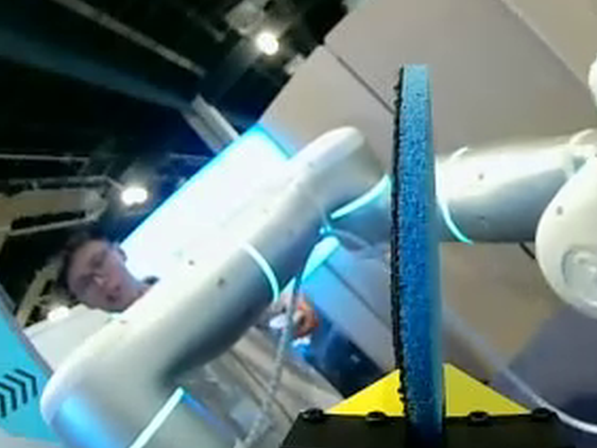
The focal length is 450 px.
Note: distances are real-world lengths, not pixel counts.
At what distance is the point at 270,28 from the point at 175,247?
5.582 metres

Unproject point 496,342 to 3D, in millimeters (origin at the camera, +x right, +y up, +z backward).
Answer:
(907, -580, -1918)

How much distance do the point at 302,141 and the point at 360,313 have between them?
0.834 meters

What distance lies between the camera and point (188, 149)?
286.48 inches

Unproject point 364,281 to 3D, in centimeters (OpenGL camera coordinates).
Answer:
(29.0, -25.7, -198.3)

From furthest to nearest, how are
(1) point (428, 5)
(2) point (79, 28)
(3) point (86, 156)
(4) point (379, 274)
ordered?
(3) point (86, 156) → (2) point (79, 28) → (4) point (379, 274) → (1) point (428, 5)

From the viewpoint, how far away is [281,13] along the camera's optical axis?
20.975ft

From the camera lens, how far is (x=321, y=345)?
2272 mm

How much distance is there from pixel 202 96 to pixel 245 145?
5.494m

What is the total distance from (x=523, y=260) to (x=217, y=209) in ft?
4.388

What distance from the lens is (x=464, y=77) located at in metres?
1.687

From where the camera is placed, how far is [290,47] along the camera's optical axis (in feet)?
21.963

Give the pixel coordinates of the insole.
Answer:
(415, 257)

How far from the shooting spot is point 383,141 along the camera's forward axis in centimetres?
189.6

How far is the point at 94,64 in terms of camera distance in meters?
4.934

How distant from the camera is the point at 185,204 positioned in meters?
1.831

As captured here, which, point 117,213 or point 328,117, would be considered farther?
point 117,213

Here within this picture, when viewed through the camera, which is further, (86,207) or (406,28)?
(86,207)
